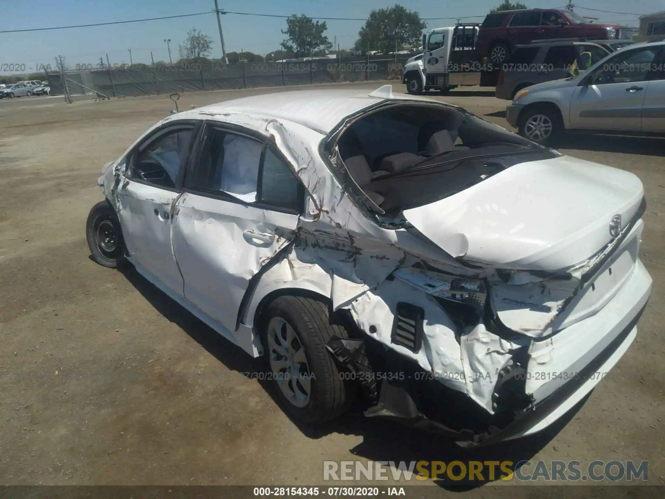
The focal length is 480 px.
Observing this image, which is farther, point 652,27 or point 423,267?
point 652,27

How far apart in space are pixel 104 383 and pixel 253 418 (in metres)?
1.13

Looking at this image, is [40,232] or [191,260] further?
[40,232]

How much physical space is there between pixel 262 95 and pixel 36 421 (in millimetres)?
2668

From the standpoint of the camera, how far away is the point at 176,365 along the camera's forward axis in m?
3.31

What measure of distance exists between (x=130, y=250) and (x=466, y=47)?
17.3 meters

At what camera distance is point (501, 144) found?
3316 mm

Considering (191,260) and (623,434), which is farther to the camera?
(191,260)

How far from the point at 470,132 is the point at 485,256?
190 cm

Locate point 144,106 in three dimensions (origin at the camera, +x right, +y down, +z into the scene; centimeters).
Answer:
(-879, -665, 2225)

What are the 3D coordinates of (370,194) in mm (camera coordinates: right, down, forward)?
(201, -291, 2545)

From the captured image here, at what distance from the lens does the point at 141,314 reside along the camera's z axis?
401 cm

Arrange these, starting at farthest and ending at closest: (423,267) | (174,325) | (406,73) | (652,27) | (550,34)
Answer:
(652,27), (406,73), (550,34), (174,325), (423,267)

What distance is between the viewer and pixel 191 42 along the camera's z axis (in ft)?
219

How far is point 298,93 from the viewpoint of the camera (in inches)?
141

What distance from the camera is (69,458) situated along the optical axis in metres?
2.59

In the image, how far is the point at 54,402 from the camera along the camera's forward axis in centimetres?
304

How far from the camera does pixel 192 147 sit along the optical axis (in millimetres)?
3242

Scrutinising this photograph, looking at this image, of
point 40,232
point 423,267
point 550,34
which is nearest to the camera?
point 423,267

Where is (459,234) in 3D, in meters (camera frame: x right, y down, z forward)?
(0.54, -0.06, 2.01)

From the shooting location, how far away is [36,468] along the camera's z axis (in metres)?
2.55

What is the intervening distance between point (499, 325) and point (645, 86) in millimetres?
7765

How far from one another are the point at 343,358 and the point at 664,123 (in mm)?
7882
